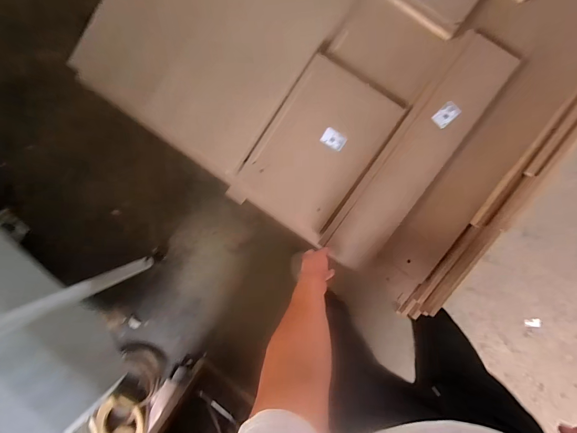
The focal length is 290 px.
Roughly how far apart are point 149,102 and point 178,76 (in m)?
0.12

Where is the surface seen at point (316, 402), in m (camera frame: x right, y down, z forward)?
(0.035, 0.232, 0.365)

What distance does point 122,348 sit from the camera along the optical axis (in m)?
1.43

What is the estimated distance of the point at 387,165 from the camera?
78.1 centimetres

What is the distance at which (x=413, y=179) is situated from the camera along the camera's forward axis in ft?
2.56

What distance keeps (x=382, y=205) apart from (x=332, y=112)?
0.29m

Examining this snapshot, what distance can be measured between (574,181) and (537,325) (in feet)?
2.01

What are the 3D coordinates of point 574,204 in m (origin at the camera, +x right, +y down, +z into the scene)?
(1.153, -0.050, 1.184)

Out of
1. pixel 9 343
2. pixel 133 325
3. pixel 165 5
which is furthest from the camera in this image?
pixel 133 325

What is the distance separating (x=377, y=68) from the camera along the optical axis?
78.0 cm

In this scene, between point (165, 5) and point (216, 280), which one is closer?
point (165, 5)

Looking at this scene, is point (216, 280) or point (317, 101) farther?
point (216, 280)

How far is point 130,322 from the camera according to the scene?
4.720 feet

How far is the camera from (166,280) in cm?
143.5

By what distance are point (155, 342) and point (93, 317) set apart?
0.49m

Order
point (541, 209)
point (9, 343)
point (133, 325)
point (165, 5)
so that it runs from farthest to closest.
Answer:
1. point (133, 325)
2. point (541, 209)
3. point (165, 5)
4. point (9, 343)

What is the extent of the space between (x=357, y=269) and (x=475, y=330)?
2.743ft

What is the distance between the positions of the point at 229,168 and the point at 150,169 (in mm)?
1086

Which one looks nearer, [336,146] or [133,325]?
[336,146]

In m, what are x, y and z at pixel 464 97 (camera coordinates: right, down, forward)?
(0.440, -0.298, 0.734)

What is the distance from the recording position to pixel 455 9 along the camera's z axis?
0.73 meters

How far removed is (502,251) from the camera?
1.24 metres

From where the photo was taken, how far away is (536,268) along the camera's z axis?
1.23m
